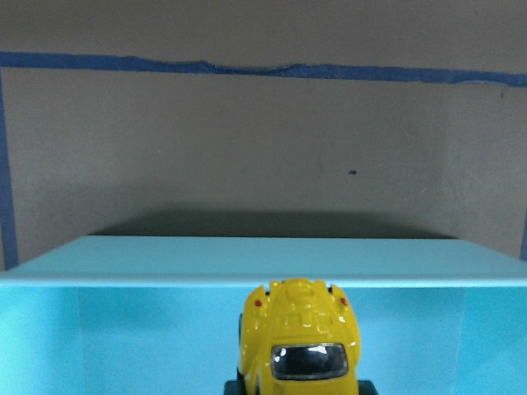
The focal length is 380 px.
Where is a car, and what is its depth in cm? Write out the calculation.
Location: (299, 328)
Opposite edges: (239, 336), (359, 336)
Span in pixels = 359 - 239 = 120 px
True span ≈ 4.3 cm
Depth = focal length × true span / span in pixels = 380 × 4.3 / 120 = 13.6 cm
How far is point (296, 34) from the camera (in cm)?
26.5
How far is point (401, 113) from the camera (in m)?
0.28
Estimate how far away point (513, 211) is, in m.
0.30
